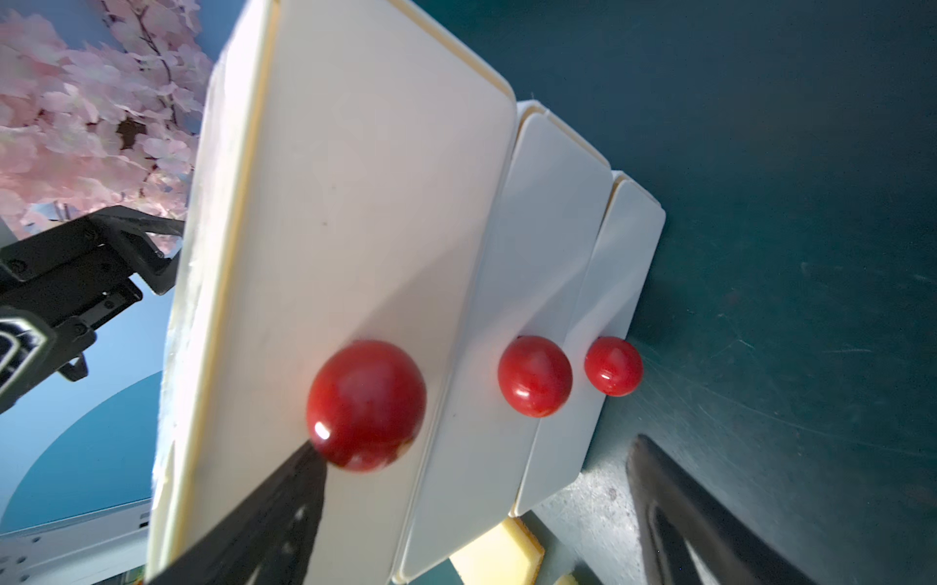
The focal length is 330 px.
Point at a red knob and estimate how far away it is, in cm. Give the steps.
Location: (366, 407)
Endpoints: (310, 391), (422, 419)
Span in pixels = √((422 − 310)² + (419 − 391)²) = 115 px
Physical span ≈ 3.1 cm
Depth = focal length × physical span / span in pixels = 330 × 3.1 / 115 = 8.9 cm
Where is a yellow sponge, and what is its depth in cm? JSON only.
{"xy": [502, 557], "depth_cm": 25.0}
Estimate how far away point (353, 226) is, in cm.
9.0
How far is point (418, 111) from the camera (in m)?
0.093
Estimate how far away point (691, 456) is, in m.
0.189
